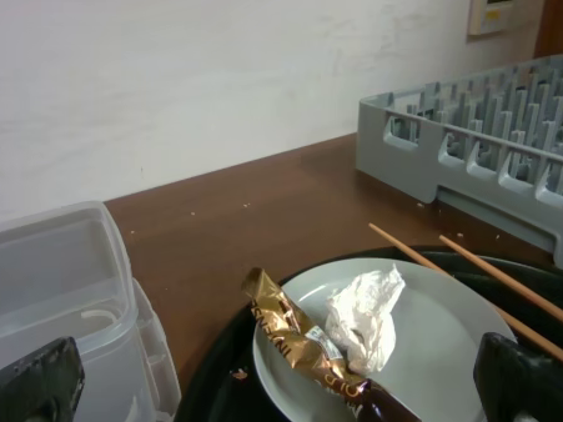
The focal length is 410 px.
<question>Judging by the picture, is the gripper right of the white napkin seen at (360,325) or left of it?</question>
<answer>left</answer>
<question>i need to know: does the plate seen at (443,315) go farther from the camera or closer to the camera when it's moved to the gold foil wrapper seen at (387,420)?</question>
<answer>closer</answer>
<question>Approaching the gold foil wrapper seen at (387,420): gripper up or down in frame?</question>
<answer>down</answer>
